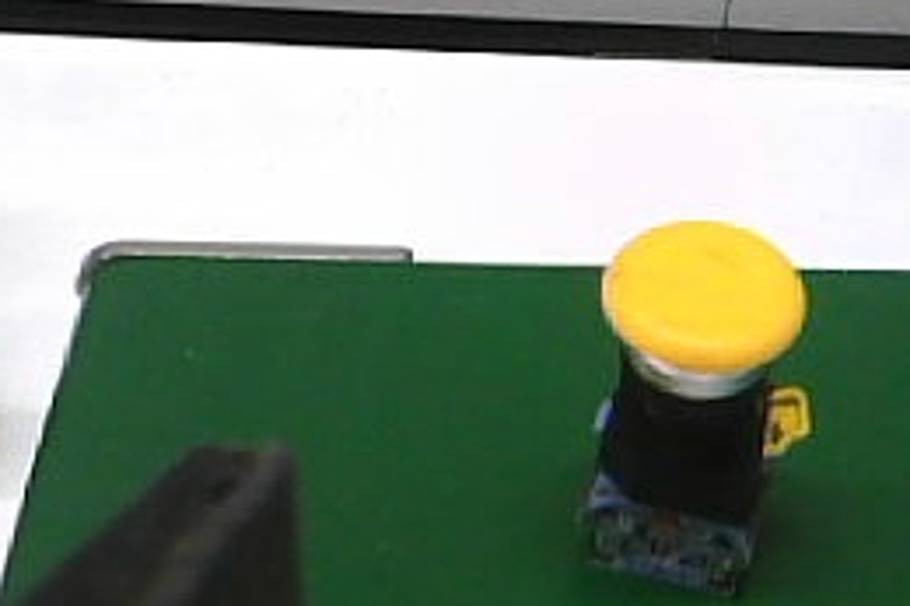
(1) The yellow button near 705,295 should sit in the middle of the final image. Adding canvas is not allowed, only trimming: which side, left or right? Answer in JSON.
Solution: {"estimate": "left"}
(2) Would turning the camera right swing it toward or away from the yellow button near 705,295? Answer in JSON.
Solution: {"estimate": "toward"}
